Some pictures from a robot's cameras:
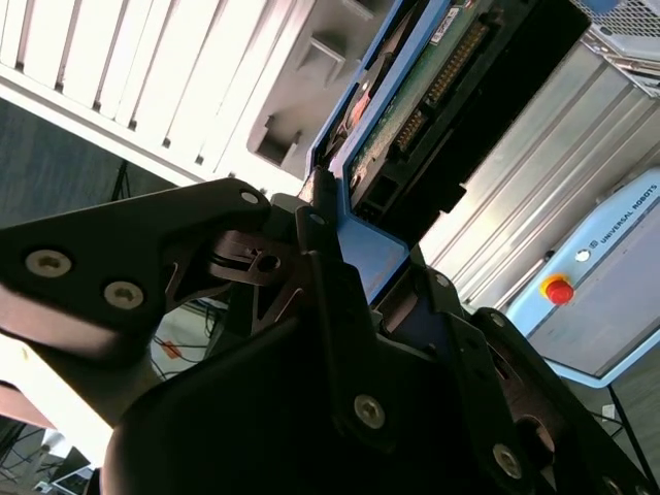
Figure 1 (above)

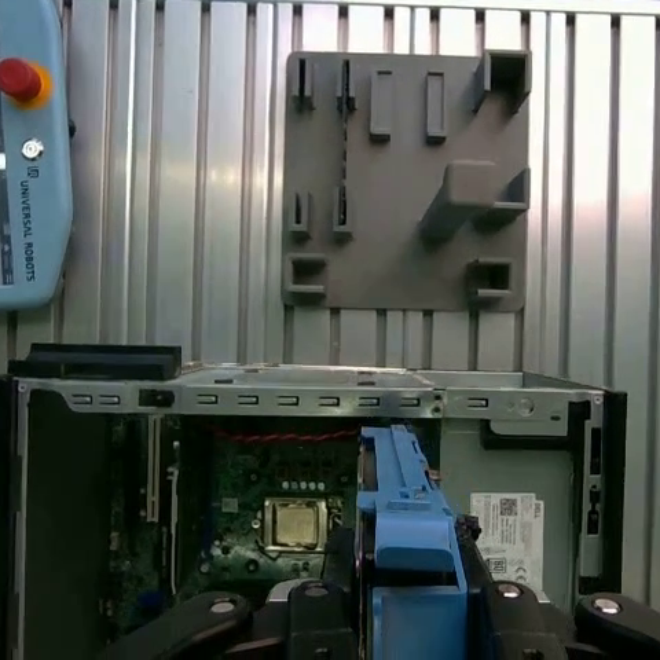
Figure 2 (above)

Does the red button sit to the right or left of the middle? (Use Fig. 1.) right
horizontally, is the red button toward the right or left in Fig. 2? left
